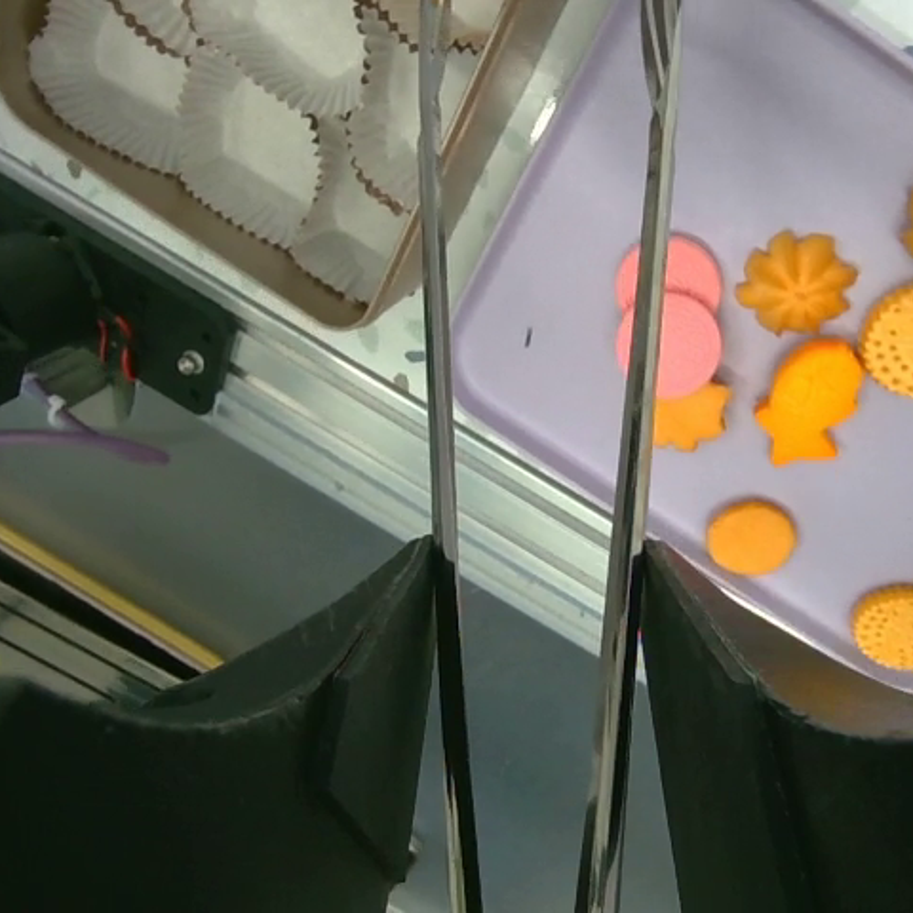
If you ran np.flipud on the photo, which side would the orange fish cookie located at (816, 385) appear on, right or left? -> right
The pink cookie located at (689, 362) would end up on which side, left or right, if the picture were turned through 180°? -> left
